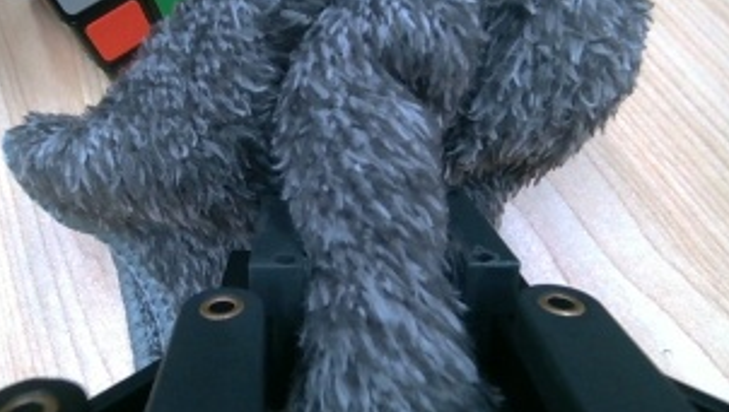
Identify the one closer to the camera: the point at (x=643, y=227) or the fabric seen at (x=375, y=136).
the fabric seen at (x=375, y=136)
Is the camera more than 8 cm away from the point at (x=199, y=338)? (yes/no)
no
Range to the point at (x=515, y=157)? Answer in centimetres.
9.3 cm
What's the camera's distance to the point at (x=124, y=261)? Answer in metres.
0.110 m
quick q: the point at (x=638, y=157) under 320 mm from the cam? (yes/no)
yes
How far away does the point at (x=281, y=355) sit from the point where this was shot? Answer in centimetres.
7.5 cm
